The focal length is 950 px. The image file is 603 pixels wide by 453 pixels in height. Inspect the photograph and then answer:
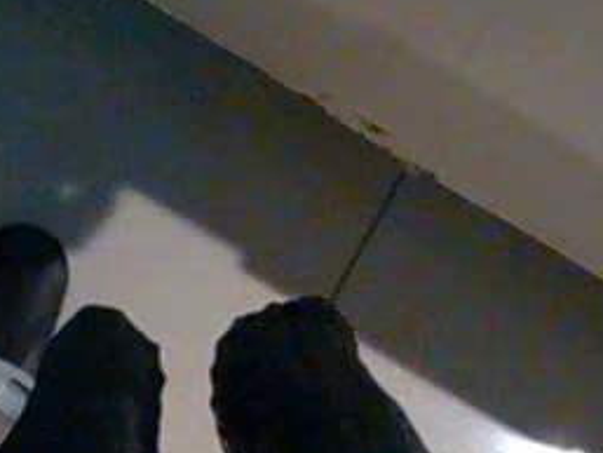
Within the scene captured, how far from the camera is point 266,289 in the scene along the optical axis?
618 millimetres

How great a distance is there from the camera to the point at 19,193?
584 millimetres

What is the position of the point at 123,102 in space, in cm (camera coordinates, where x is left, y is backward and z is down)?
(11.5, -59.6, -8.0)

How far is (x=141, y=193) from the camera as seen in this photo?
600mm

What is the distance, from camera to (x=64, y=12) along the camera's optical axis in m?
0.59

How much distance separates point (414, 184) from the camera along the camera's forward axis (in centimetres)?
64.3

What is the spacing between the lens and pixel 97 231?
595 mm

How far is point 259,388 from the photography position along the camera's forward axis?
8.6cm

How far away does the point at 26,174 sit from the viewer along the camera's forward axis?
1.917ft

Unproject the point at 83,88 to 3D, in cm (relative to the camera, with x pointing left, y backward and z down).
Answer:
(14.0, -59.0, -8.9)

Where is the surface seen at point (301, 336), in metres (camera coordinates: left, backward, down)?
(0.000, -0.089, 0.010)

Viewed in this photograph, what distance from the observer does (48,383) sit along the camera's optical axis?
8.3cm
